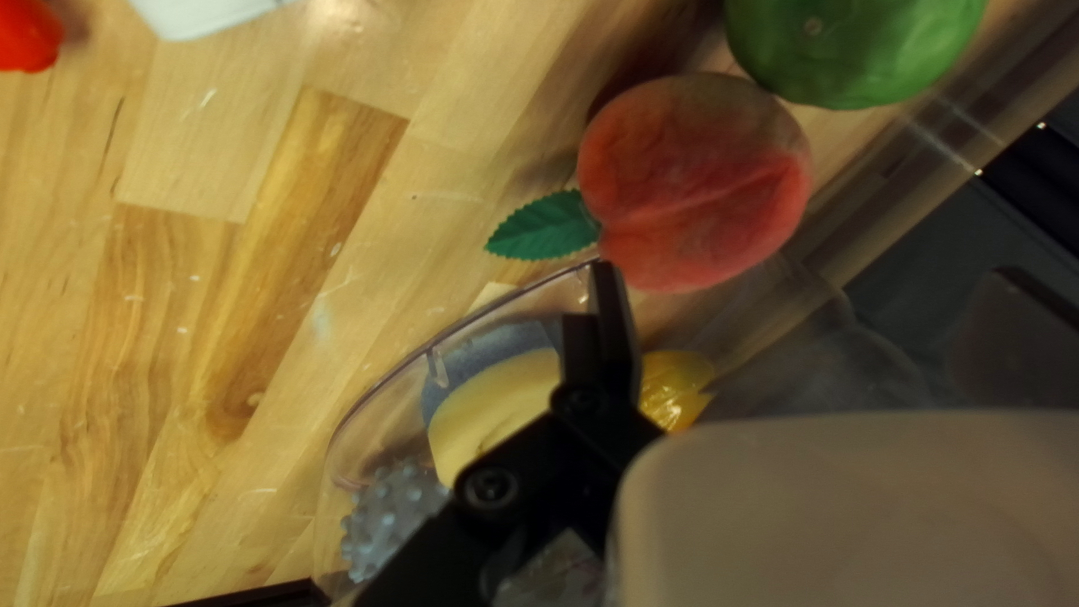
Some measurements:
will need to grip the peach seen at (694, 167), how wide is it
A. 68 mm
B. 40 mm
A
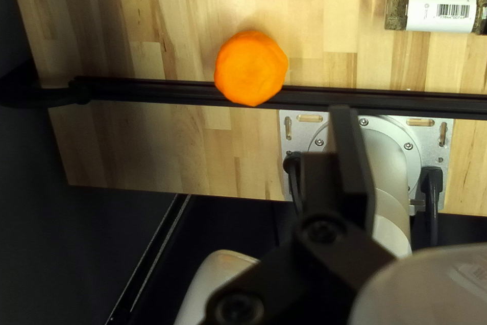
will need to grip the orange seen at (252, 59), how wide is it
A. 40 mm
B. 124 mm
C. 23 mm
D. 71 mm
D
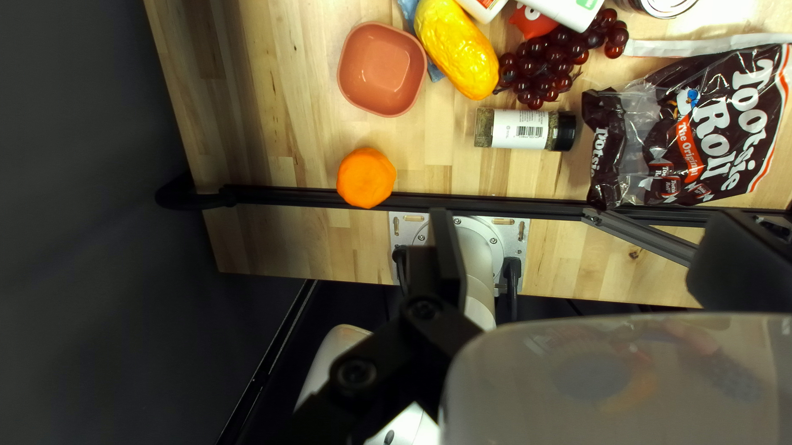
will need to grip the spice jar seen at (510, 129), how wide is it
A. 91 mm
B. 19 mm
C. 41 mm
C
